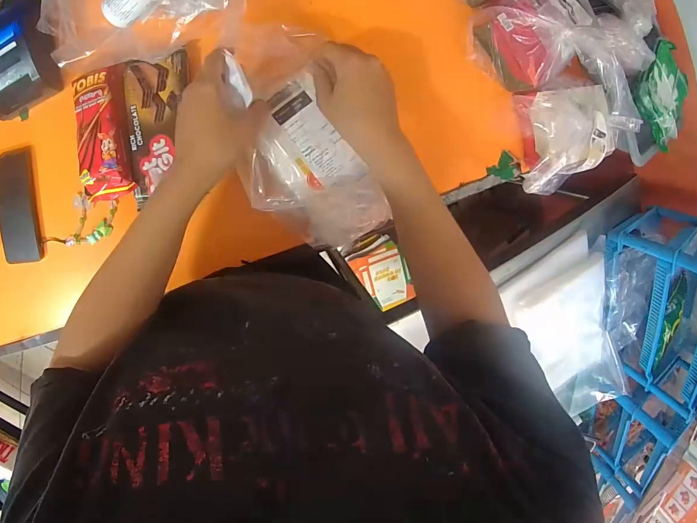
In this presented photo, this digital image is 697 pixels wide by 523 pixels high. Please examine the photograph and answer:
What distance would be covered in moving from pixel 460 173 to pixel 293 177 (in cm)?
24.6

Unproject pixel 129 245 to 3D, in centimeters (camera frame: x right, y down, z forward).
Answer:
(-18.3, -1.1, 26.8)

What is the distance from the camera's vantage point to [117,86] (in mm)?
338

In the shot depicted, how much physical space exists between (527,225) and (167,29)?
0.974 m

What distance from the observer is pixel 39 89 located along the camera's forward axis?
11.69 inches

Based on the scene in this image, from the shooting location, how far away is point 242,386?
7.56 inches

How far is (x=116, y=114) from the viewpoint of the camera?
0.341 metres

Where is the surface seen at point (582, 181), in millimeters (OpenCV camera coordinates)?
(695, -208, 889)

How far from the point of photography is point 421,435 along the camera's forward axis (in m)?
0.188

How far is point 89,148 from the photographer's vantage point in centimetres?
33.5

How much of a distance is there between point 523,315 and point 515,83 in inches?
13.63

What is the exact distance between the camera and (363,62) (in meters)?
0.295

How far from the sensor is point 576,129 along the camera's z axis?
0.397 meters

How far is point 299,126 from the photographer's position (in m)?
0.362

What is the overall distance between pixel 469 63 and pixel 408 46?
92mm

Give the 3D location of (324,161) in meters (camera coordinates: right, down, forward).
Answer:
(-0.024, -0.106, 0.377)

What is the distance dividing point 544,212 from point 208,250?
0.934m
